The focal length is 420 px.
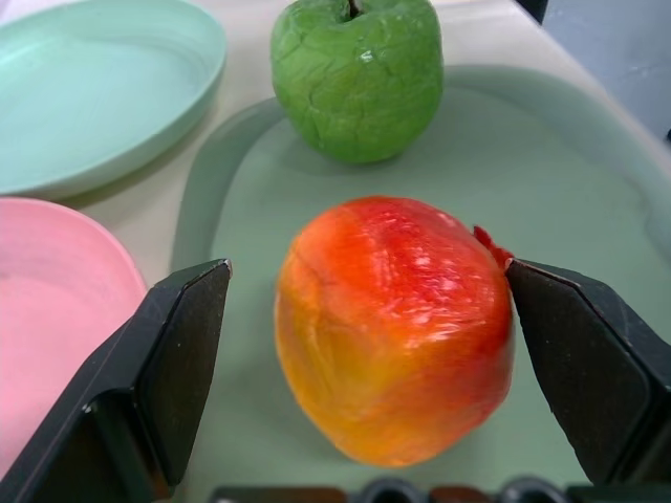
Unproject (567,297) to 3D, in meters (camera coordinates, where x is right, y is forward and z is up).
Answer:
(0.045, 0.079, -0.009)

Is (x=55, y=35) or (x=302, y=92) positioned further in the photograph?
(x=55, y=35)

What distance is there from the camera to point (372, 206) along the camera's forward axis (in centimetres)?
11.0

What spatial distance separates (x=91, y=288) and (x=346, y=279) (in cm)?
12.2

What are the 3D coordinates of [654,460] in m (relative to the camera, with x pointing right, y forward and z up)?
(0.047, 0.061, -0.031)

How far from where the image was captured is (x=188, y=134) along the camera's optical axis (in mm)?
223

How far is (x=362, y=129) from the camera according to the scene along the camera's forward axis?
0.161 metres

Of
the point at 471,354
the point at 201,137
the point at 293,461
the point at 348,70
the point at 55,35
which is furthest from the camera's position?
the point at 55,35

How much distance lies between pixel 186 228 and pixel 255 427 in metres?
0.098

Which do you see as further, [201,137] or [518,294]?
[201,137]

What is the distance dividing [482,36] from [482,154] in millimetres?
118

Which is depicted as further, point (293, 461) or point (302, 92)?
point (302, 92)

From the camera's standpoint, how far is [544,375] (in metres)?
0.089

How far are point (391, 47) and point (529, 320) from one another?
4.25 inches

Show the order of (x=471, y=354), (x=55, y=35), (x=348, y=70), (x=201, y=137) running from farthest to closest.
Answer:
(x=55, y=35) > (x=201, y=137) > (x=348, y=70) > (x=471, y=354)

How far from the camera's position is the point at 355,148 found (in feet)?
0.550

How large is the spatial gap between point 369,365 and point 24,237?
0.568 feet

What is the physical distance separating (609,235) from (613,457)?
0.119 m

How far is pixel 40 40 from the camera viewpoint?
290 millimetres

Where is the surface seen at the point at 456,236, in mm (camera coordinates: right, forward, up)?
(30, 104, 4)

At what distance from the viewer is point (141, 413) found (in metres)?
0.060

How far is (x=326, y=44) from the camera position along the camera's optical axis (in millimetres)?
147

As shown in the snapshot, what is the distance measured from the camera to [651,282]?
0.147 meters
